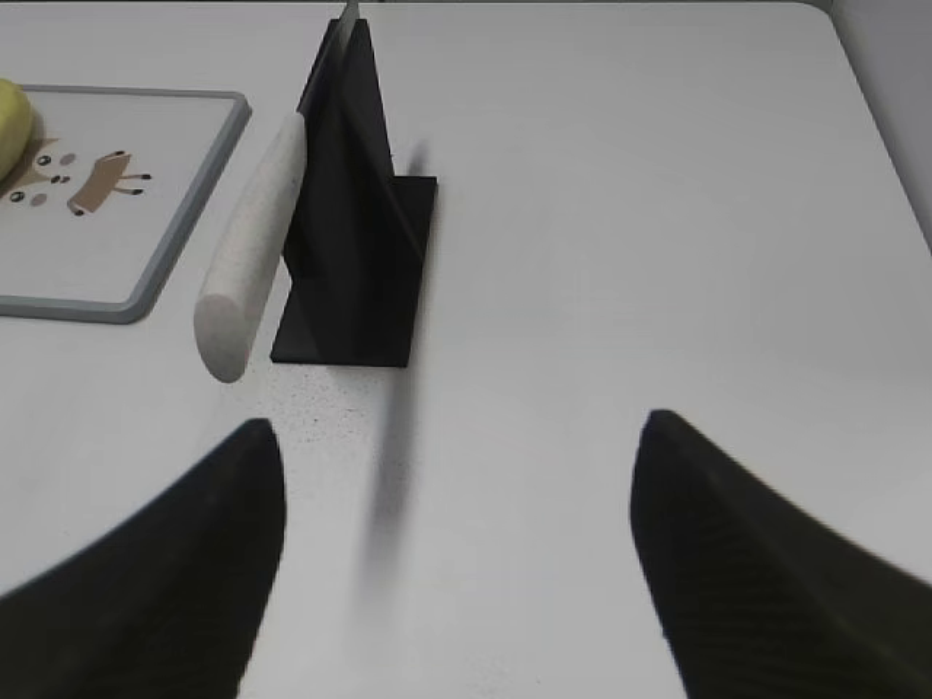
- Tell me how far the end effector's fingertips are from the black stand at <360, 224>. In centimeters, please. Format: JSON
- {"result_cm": 29.1}
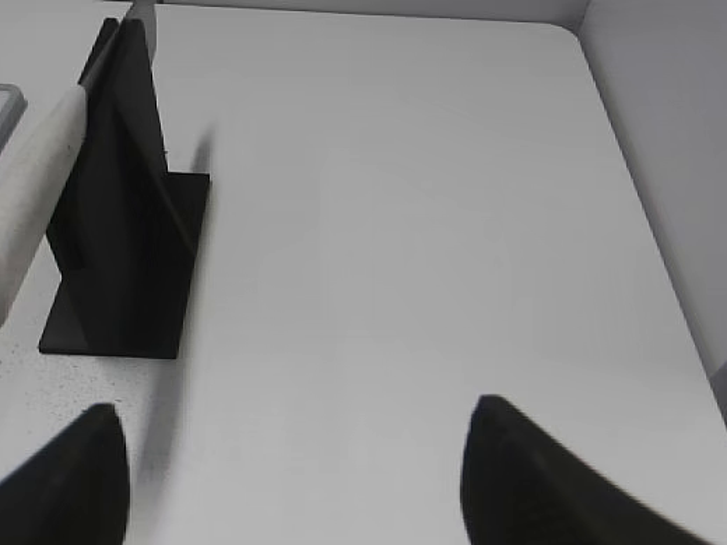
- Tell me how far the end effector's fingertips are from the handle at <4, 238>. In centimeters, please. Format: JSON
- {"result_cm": 17.4}
